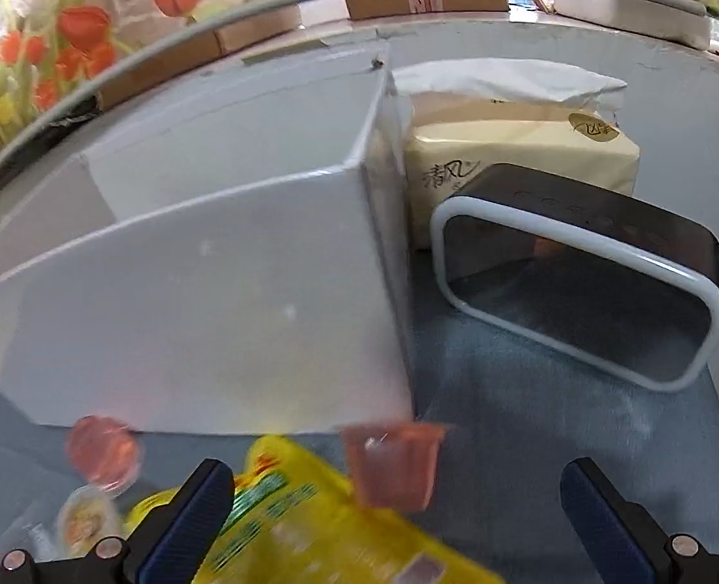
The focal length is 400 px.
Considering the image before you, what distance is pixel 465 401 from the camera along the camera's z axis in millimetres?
163

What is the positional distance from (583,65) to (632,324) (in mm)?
294

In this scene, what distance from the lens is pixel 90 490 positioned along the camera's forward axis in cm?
13.3

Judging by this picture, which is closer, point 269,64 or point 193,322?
point 193,322

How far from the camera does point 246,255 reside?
9.7 centimetres

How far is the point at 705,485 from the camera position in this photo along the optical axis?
0.101 metres

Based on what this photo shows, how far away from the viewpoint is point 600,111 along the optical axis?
0.564ft

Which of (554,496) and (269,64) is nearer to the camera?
(554,496)

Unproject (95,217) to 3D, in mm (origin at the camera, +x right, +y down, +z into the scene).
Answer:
(-248, -79, 306)

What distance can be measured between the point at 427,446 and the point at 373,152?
0.093 meters

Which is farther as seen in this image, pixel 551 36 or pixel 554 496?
pixel 551 36

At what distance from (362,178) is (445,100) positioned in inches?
5.12

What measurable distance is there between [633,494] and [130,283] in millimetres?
196

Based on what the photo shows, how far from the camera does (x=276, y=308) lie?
0.362 ft

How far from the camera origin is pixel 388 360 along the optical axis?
4.89 inches

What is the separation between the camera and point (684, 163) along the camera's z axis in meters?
0.308

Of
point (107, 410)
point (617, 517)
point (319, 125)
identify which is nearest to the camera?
point (617, 517)

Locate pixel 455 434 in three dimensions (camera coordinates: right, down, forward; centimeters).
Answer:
(4.0, 5.9, 15.2)

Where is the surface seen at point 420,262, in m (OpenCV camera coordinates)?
(0.036, -0.018, 0.234)

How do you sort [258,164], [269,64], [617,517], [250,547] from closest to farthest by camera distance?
[617,517] < [250,547] < [258,164] < [269,64]

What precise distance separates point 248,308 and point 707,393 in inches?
8.09

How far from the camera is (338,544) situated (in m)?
0.110

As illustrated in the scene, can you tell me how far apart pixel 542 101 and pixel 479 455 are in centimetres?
17.5
